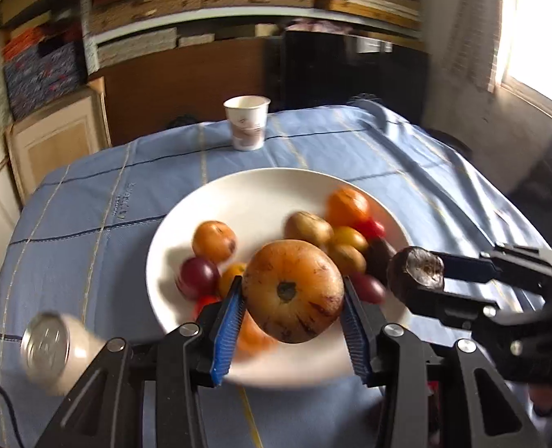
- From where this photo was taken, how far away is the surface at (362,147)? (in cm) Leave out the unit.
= 44.6
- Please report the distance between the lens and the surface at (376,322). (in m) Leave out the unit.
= 0.082
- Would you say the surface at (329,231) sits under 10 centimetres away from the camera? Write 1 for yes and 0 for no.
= 0
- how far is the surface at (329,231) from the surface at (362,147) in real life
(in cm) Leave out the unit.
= 28.6
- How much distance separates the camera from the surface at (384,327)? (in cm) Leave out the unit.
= 7.5
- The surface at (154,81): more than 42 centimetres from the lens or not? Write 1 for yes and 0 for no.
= 1
